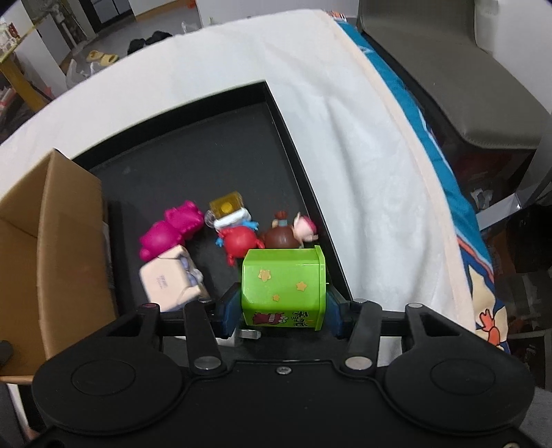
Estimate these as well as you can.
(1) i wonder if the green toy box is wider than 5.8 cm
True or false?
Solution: False.
